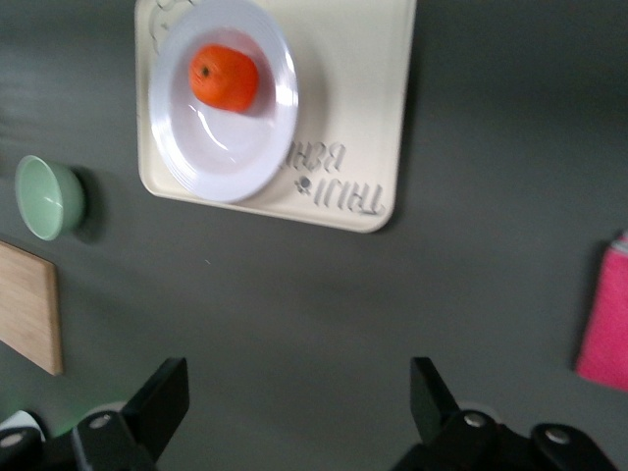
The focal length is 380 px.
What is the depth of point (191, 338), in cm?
56.0
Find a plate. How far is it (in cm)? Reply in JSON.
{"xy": [223, 154], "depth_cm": 47.6}
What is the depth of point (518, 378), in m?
0.342
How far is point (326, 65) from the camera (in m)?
0.390
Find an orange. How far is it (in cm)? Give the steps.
Pixel: (223, 74)
Edge pixels: (190, 66), (257, 89)
Size in pixels = sqrt((257 - 190)^2 + (89 - 66)^2) = 71 px
Actual size: about 7.3 cm
Depth = focal length * actual size / size in pixels = 380 * 7.3 / 71 = 39.1 cm
